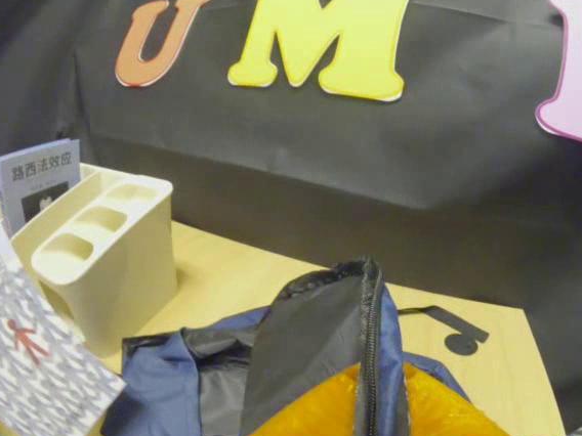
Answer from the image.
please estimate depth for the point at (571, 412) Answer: Close to 42.7 cm.
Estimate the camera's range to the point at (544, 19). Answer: 31.6 cm from the camera.
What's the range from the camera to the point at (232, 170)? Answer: It's about 65.6 cm away.
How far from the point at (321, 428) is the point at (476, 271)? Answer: roughly 53.1 cm
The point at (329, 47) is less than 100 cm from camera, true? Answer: Yes.
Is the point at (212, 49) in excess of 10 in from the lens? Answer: Yes.
